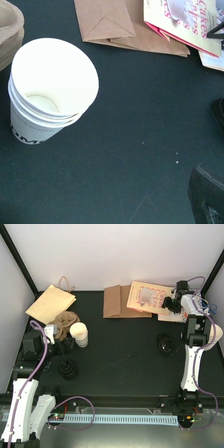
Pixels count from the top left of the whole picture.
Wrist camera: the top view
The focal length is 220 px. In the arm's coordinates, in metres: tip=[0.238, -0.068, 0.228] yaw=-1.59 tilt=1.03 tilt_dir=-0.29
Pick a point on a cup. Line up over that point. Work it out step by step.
Cup: at (52, 90)
Going straight down, the gripper lands at: (18, 211)
Offset right in the image ≈ 0.012 m
Offset up in the image ≈ 0.144 m
Image right, in the arm's axes = (cos(yaw), sin(yaw)) = (cos(-1.59), sin(-1.59)) = (-0.019, -1.000)
Image up, in the arm's axes = (-sin(yaw), cos(yaw)) = (1.000, -0.019)
Move = offset right × image right + offset up × image up = 0.012 × (-0.019, -1.000) + 0.144 × (1.000, -0.019) = (0.144, -0.015) m
Target = tip + move = (0.238, -0.068) + (0.144, -0.015) = (0.382, -0.083) m
Length of the move = √(0.144² + (-0.015)²) = 0.145 m
Lined up already (within 0.02 m)? 0.145 ≥ 0.02, so no
